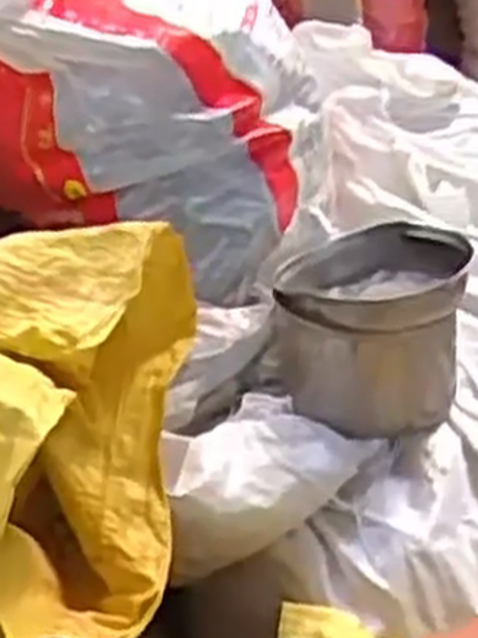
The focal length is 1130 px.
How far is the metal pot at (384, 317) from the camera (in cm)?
87.6
